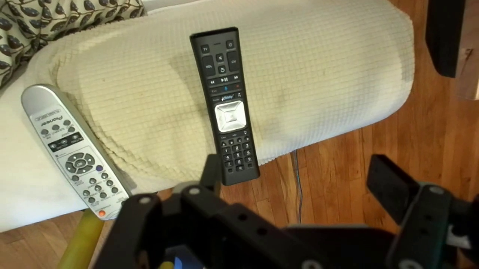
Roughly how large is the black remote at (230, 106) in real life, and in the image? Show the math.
Actual size ≈ 17.9 cm
Opposite edges: (213, 30), (247, 180)
Size in pixels = sqrt((247 - 213)^2 + (180 - 30)^2) = 154 px
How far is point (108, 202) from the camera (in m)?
0.32
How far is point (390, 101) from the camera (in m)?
0.39
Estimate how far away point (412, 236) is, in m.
0.08
